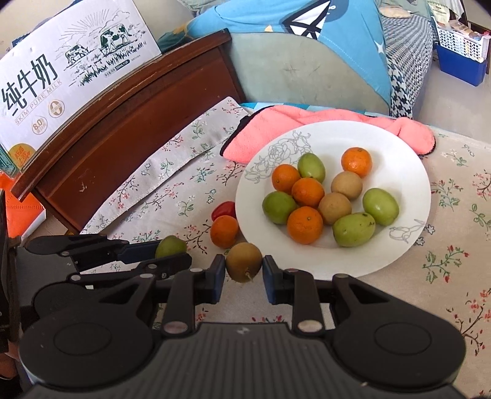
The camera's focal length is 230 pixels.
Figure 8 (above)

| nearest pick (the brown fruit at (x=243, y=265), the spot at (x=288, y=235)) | The brown fruit at (x=243, y=265). |
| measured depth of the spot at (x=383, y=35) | 21.9 cm. |
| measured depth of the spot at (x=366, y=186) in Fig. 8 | 20.5 cm. |
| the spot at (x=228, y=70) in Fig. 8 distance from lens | 42.8 cm. |
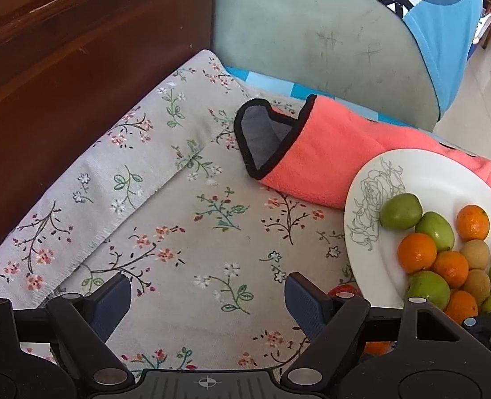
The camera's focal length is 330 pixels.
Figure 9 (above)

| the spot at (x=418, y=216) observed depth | 22.6 cm. |
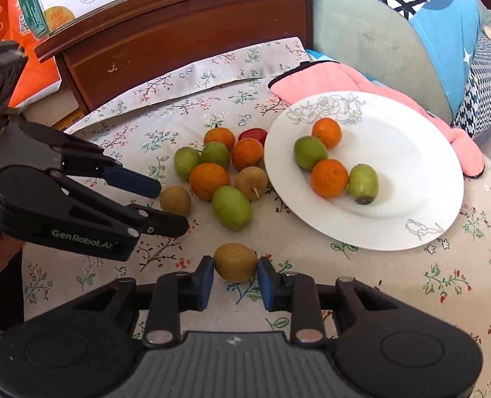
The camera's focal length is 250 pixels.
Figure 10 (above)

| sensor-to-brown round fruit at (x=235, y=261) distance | 13.6 cm. |
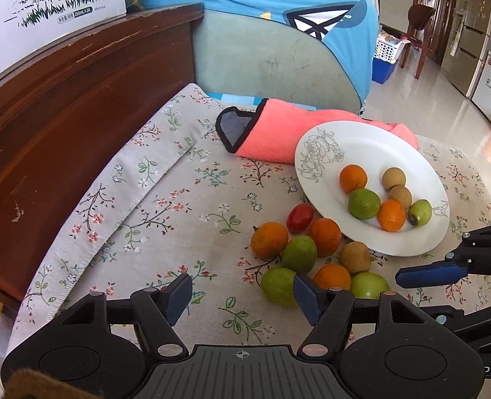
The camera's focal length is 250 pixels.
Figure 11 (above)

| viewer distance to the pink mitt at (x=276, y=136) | 29.4 cm. |
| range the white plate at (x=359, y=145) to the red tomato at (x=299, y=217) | 16.0 cm. |
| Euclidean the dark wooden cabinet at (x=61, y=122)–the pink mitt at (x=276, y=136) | 23.7 cm. |
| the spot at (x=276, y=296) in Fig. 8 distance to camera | 9.5 cm. |
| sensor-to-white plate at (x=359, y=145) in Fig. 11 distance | 29.9 cm. |
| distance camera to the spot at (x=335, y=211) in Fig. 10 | 19.2 cm. |
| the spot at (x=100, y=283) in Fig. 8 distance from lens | 12.2 cm. |
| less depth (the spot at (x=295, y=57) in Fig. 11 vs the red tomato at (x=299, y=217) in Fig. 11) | The red tomato at (x=299, y=217) in Fig. 11. |
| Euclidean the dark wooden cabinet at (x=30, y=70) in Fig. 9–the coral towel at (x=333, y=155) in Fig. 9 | 23.5 cm. |
